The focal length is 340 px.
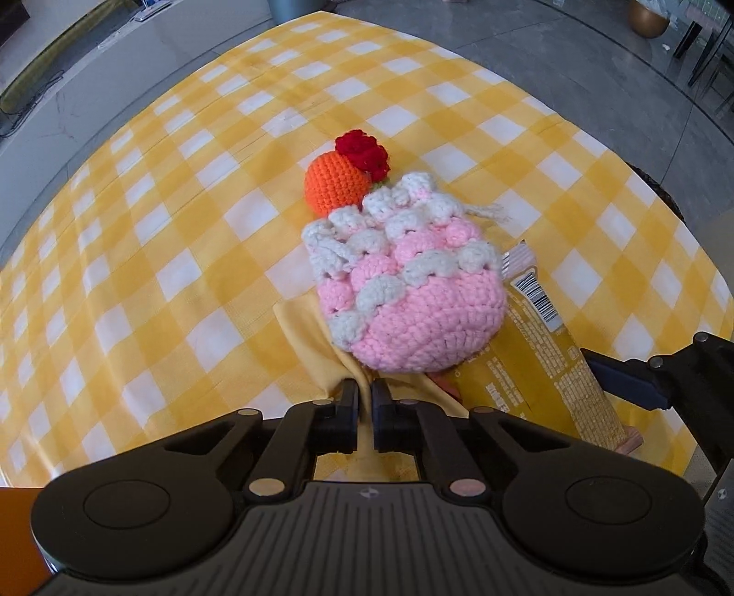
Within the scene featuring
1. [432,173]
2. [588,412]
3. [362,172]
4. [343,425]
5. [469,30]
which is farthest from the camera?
[469,30]

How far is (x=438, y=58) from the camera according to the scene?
0.819 ft

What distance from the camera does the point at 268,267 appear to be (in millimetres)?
188

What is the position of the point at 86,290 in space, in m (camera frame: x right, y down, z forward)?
(-0.203, -0.011, 0.184)

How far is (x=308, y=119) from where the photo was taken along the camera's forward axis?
221mm

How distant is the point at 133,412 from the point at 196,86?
0.297 m

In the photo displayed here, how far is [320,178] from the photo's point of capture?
17.0cm

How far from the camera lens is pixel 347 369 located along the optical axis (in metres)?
0.144

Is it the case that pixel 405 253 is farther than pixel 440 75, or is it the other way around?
pixel 440 75

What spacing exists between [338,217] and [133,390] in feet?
0.509

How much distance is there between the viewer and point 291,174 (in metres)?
0.206

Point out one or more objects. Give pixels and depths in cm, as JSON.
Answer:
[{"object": "orange crochet ball", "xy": [336, 184], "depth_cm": 16.8}, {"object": "yellow cloth", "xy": [307, 340], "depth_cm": 15.1}, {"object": "red crochet flower", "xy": [362, 153], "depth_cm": 16.6}]

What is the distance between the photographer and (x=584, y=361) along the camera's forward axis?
0.131m

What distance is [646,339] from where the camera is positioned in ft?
0.510

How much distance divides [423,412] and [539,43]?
1429 mm

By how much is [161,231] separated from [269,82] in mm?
159

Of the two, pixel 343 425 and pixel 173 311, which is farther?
pixel 173 311

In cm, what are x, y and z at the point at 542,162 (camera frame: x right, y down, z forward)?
(12.0, -9.9, 20.0)
